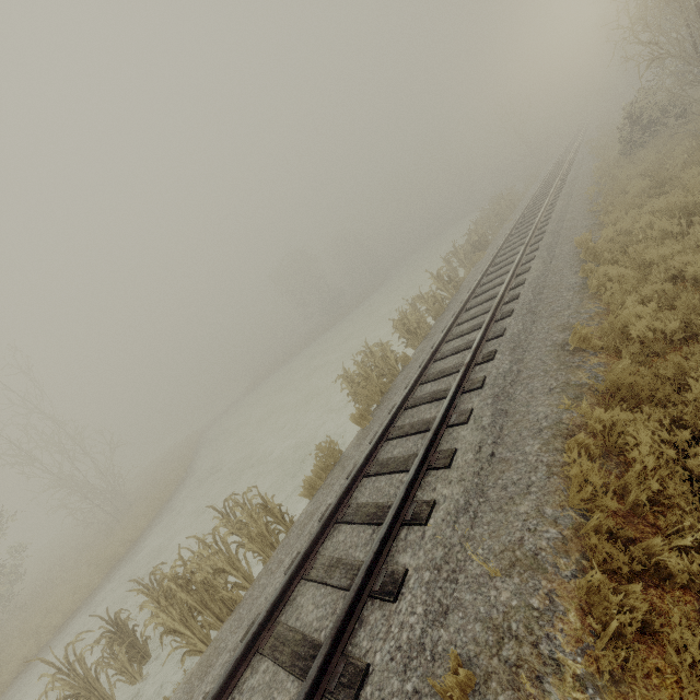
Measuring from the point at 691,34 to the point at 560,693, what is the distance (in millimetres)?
16409

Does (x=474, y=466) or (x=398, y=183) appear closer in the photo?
(x=474, y=466)

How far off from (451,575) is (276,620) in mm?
2654

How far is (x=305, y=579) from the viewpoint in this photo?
5203mm

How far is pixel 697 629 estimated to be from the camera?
2605 millimetres

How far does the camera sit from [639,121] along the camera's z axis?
15430 mm

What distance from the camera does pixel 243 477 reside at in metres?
15.3

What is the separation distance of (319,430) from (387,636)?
415 inches

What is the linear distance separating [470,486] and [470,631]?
1.75 meters

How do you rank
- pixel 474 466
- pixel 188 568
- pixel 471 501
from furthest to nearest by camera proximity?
pixel 188 568
pixel 474 466
pixel 471 501

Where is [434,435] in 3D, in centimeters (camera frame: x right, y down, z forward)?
(146, 148, 603)

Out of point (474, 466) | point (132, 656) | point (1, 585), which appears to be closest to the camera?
point (474, 466)

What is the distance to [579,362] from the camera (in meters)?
5.91

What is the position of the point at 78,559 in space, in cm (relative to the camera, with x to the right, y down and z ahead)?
(-1547, 1192, 1992)

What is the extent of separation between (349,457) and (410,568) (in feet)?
13.5

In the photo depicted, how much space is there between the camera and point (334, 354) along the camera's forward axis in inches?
1110

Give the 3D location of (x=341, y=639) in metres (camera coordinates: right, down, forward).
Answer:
(-0.09, 3.19, 3.87)

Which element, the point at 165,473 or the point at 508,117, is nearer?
the point at 165,473

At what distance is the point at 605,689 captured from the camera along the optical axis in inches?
105

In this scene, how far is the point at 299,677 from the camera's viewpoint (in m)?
3.85

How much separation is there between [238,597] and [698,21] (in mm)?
18334

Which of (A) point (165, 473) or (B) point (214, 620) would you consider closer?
(B) point (214, 620)
